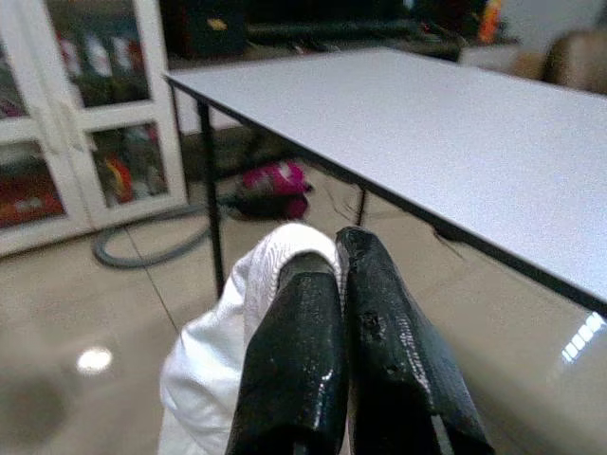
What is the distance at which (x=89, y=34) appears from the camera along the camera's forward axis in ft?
3.477

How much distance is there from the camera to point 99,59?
110.5 centimetres

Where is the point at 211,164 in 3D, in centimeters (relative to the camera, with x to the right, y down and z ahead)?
(-20.2, -13.3, 86.2)

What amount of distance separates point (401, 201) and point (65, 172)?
44.61 inches

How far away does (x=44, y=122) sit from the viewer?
3.548ft

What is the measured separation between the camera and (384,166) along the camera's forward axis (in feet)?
1.539

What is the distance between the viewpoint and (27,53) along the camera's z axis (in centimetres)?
99.2

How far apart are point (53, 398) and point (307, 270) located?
3.479ft

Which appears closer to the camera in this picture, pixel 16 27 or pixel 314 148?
pixel 314 148

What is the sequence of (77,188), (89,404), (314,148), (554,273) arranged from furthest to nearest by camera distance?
(77,188) → (89,404) → (314,148) → (554,273)

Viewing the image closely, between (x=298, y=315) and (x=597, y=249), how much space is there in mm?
392

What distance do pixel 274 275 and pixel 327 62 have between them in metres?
0.903

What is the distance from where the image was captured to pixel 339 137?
535mm

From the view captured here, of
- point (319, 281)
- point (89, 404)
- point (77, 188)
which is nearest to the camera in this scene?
point (319, 281)

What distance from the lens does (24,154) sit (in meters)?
1.111

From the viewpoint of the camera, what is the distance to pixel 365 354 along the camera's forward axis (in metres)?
0.060

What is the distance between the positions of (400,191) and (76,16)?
3.478 feet

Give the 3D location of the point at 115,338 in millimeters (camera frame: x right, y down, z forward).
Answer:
(-490, 302, 1007)

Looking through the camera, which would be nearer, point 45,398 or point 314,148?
point 314,148

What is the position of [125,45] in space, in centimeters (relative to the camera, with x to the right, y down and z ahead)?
(-51.3, -51.8, 111.5)

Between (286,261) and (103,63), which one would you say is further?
(103,63)

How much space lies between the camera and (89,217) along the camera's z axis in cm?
128.3

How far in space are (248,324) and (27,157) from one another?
1.304 metres
